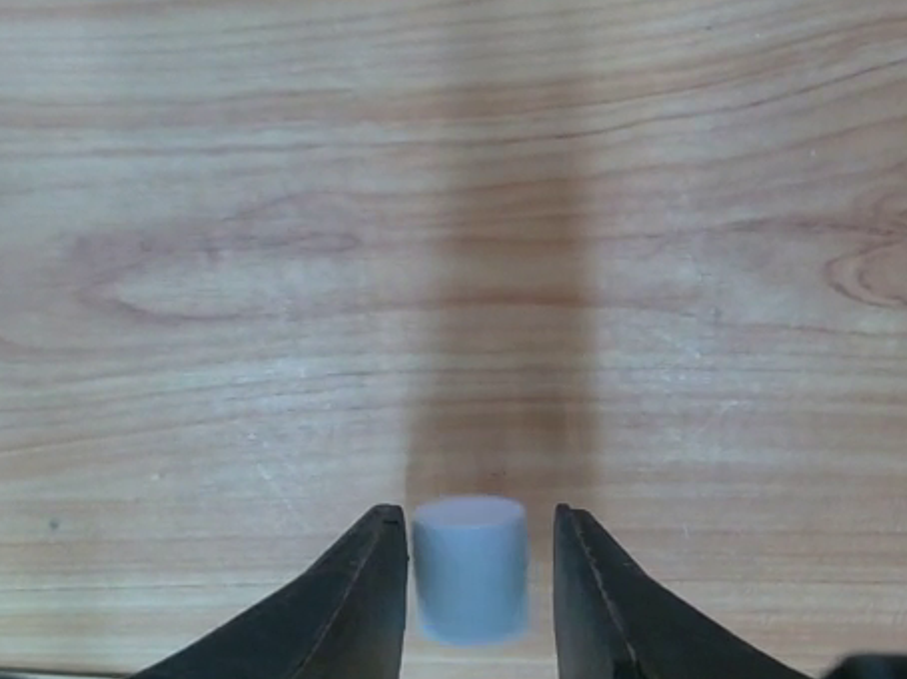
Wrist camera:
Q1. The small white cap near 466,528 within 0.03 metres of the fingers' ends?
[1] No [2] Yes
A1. [2]

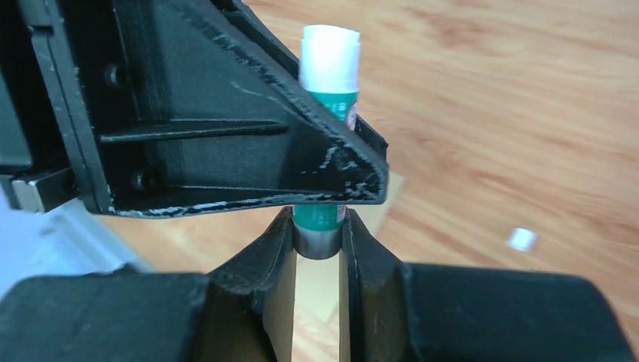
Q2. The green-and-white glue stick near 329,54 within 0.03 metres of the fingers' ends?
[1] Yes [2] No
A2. [2]

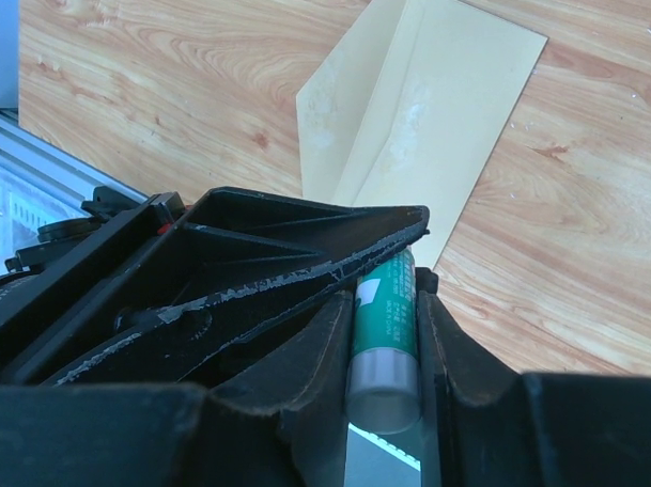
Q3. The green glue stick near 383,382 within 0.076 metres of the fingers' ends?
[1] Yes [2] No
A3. [1]

